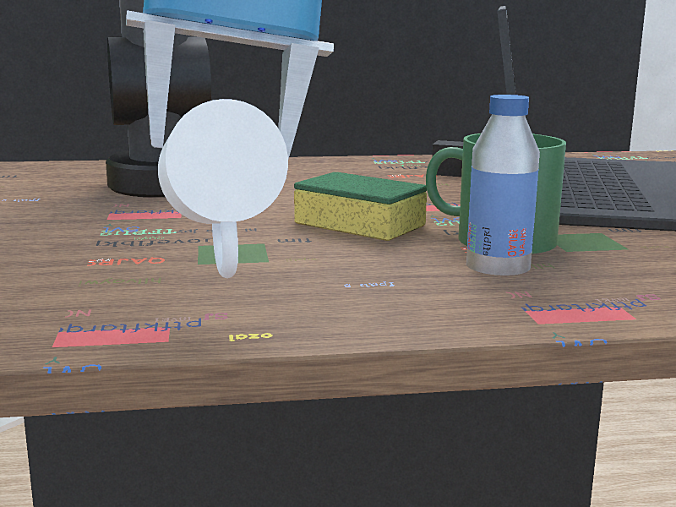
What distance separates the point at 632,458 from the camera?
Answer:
Along the camera's viewing axis, the point at 632,458 is 2060 mm out.
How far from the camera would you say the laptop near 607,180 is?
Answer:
The laptop near 607,180 sits 982 mm from the camera.
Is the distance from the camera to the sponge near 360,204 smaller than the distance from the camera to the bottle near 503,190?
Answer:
no
